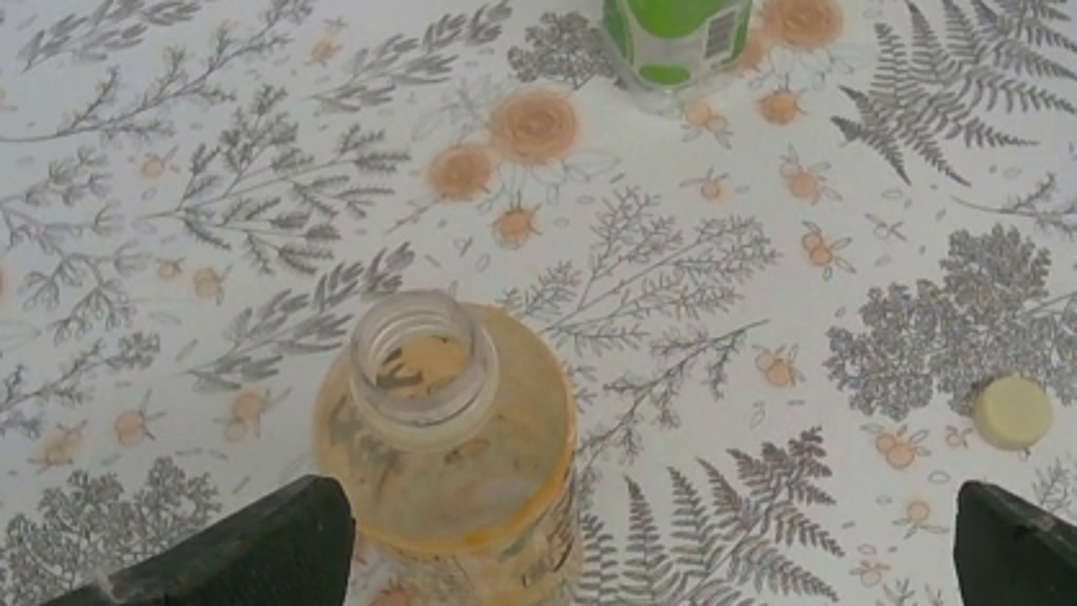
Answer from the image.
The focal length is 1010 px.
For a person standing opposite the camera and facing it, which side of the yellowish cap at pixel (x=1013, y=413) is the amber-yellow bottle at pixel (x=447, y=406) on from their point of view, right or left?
right
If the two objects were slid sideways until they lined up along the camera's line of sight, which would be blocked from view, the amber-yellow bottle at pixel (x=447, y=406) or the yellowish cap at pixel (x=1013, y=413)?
the yellowish cap
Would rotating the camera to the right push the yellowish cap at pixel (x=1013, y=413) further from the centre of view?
no
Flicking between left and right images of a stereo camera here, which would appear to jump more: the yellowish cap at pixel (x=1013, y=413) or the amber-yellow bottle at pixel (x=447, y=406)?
the amber-yellow bottle
